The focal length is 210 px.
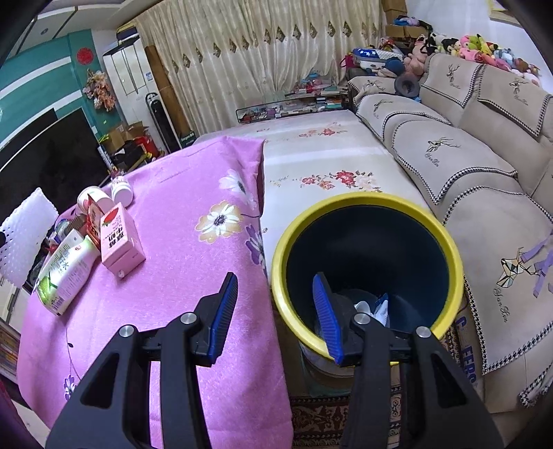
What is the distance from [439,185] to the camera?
0.670 meters

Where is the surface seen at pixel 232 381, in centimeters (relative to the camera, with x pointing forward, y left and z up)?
(12.5, 3.2, -11.6)

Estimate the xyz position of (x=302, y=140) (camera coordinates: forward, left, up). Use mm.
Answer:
(1585, -224, 680)

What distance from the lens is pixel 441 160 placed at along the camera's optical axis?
0.669 metres

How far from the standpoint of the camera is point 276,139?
1.704 m

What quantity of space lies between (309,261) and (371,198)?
0.131 meters

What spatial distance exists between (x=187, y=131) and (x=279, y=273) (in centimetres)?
292.3

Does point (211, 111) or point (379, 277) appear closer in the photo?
point (379, 277)

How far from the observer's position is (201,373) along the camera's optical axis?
13.2 cm

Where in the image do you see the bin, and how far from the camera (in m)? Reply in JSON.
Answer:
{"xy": [453, 269], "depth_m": 0.181}

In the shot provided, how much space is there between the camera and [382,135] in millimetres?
1219

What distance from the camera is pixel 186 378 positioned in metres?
0.046

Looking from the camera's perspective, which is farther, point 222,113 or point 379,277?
point 222,113

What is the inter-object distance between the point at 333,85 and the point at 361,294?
252.8 cm

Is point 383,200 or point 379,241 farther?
point 379,241

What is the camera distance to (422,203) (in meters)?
0.864

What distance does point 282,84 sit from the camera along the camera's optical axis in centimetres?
227.5

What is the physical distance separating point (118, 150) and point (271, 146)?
62.19 inches
